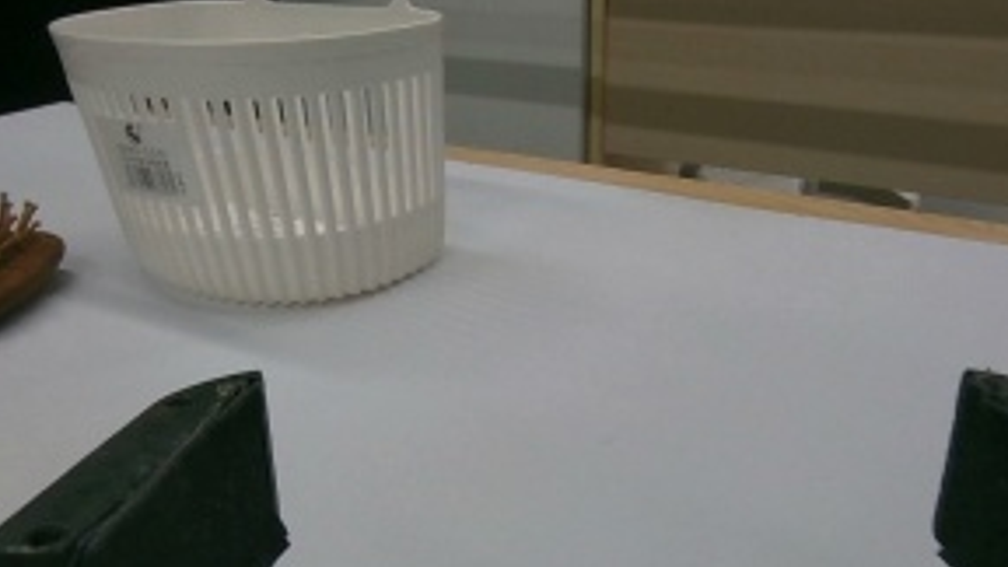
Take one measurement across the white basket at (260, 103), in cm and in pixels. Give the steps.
Physical size: about 13.7 cm
Edge pixels: (111, 188), (439, 67)
Size in pixels = sqrt((439 - 111)^2 + (188 - 67)^2) = 350 px
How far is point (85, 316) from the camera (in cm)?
30.0
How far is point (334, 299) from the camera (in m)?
0.31
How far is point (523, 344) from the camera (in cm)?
27.9
